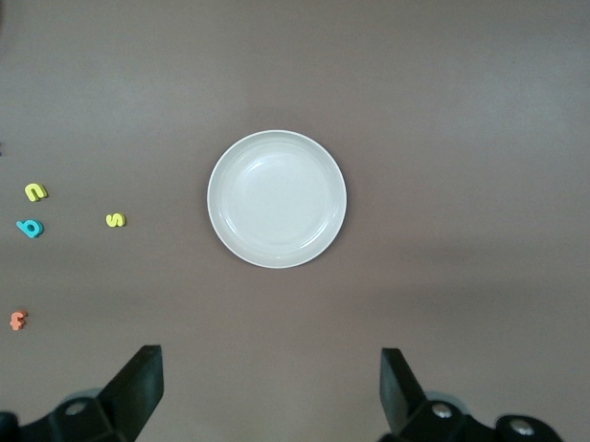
- Please report the distance between the lens and the surface at (217, 324).
- 59 centimeters
- What distance is the surface at (476, 299) from the camera at?
- 57 centimeters
- What's the depth of the surface at (440, 359) in this frame?
- 59 centimeters
- What distance separates the surface at (211, 293) from the camera?
- 58 centimeters
- Along the viewing direction, how far away is the surface at (584, 409)?
- 60 centimeters
- Camera distance of the surface at (357, 396)?
- 60 centimeters
